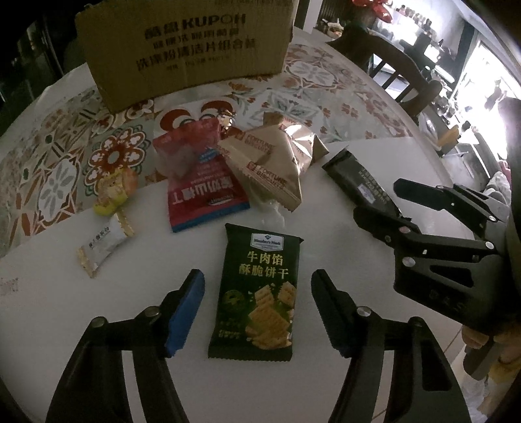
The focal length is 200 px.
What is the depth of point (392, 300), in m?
0.13
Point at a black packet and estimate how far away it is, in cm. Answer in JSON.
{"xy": [346, 170], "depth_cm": 15.1}
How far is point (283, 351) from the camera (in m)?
0.10
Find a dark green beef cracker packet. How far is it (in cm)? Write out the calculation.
Location: (257, 293)
Edge pixels: (219, 290), (295, 300)
Span in the image = sqrt((295 - 219)**2 + (300 - 290)**2) = 77 px
Real span ~ 4.6 cm
Distance from the camera = focal length * real span / span in the image = 200 * 4.6 / 77 = 11.9 cm
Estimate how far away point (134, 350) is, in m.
0.05
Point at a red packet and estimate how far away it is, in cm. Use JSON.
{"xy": [205, 191], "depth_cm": 13.1}
